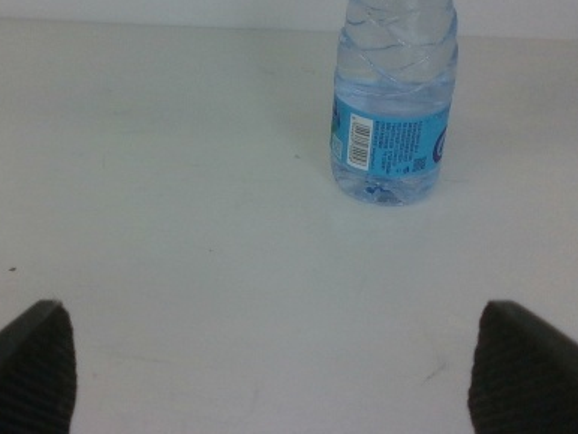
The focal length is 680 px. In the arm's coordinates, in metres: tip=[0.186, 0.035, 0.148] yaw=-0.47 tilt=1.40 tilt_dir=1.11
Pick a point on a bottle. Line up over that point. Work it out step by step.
Bottle: at (396, 72)
Going straight down, the gripper lands: below the picture
Offset right in the picture ~ 0.069 m
Offset up in the picture ~ 0.230 m
Picture right, in the arm's axes = (cos(yaw), sin(yaw)) = (cos(-0.47), sin(-0.47)) = (0.892, -0.453)
Picture up, in the arm's axes = (-sin(yaw), cos(yaw)) = (0.453, 0.892)
Move = offset right * picture right + offset up * picture up = 0.069 * (0.892, -0.453) + 0.230 * (0.453, 0.892) = (0.166, 0.174) m
Goal = tip + move = (0.186, 0.035) + (0.166, 0.174) = (0.352, 0.209) m
Length of the move = sqrt(0.166**2 + 0.174**2) = 0.240 m
Already lined up (within 0.02 m)? 0.240 >= 0.02, so no
